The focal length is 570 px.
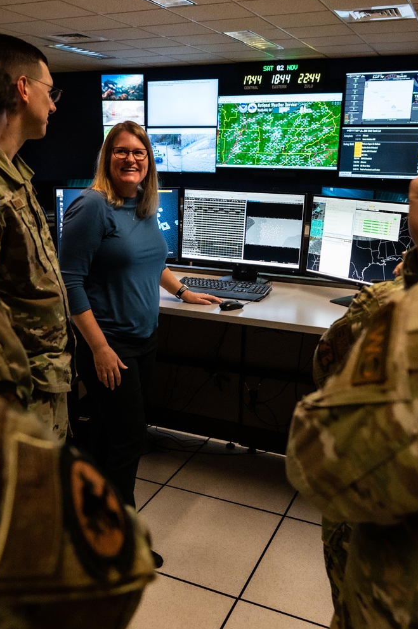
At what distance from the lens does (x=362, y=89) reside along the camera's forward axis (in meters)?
5.90

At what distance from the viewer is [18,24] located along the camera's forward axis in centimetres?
498

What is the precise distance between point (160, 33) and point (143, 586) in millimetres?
5478

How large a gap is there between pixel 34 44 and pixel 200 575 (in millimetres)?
5456

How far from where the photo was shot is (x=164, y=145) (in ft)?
22.0

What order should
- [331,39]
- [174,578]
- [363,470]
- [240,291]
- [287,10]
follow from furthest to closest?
[331,39], [287,10], [240,291], [174,578], [363,470]

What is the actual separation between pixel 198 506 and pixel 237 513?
0.59 ft

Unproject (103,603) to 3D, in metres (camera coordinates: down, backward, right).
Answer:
(0.24, -0.48, -0.09)

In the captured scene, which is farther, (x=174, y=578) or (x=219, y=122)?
(x=219, y=122)

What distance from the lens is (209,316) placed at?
2.66 m

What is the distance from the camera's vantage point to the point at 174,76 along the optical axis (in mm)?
6979

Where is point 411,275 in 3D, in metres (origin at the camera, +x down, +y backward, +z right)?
(-0.06, -0.92, 0.32)

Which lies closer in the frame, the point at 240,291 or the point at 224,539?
the point at 224,539

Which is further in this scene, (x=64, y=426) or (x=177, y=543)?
(x=177, y=543)

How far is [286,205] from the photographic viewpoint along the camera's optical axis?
3106 millimetres

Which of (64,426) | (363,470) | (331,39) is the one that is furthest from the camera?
(331,39)

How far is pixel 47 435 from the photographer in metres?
0.47

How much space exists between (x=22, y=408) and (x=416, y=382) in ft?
1.90

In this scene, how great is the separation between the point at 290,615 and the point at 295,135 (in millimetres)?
5009

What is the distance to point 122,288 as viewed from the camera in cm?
222

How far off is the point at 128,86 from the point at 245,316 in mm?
5580

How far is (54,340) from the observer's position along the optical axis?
165 cm

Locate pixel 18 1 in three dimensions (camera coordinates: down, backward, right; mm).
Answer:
(-2361, -4221, -1443)
